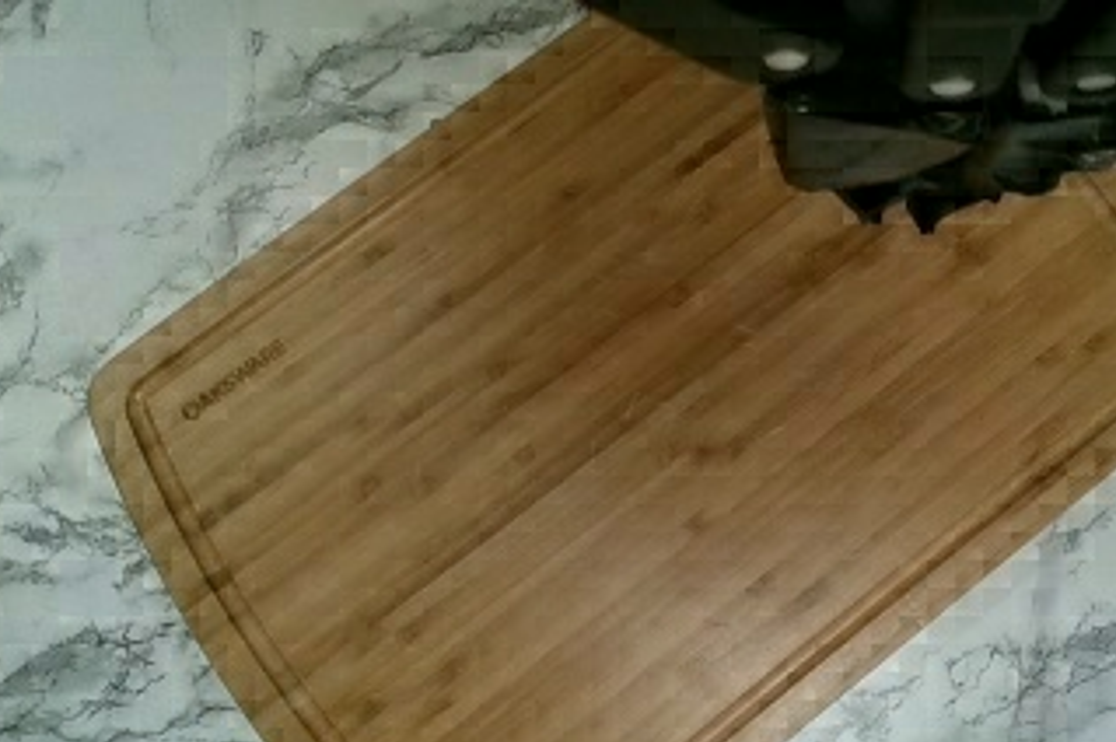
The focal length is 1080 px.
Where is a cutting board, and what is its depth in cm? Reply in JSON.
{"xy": [648, 488], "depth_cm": 44.1}
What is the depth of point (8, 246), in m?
0.482
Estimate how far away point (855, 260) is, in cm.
45.8
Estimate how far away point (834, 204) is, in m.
0.463
